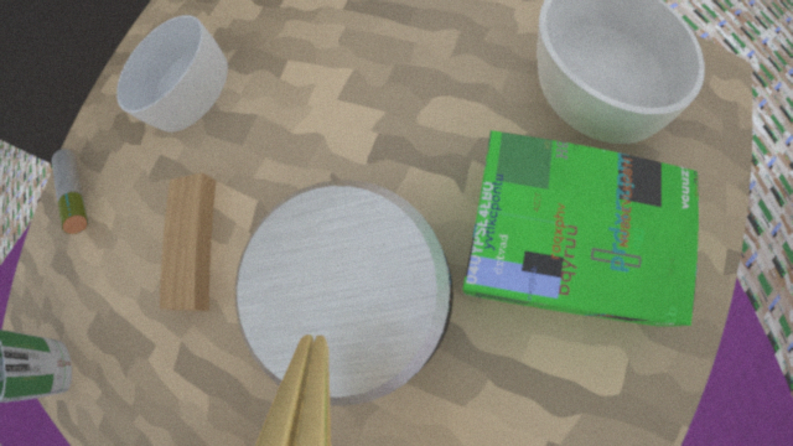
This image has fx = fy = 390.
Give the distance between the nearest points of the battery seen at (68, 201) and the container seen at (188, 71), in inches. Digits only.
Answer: 3.0
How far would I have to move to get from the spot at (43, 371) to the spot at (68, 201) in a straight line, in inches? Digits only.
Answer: 4.6
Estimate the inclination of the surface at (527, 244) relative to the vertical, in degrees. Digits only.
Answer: 90
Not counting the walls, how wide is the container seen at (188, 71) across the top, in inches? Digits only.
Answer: 2.7
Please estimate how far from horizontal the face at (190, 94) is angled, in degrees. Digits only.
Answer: 86
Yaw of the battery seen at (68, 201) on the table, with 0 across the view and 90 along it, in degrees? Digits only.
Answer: 53
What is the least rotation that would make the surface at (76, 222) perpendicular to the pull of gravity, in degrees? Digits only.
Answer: 89
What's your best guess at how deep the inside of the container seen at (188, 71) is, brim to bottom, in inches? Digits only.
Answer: 1.2
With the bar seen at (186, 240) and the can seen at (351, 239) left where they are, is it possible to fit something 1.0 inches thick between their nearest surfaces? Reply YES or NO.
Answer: YES
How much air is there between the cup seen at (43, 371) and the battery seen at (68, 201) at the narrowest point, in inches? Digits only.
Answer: 3.0
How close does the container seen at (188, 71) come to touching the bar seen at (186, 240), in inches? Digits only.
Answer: 1.5
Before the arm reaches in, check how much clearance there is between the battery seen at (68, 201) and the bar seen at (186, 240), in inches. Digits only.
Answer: 3.6
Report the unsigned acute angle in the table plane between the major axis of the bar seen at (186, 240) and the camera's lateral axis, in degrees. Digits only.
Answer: 87
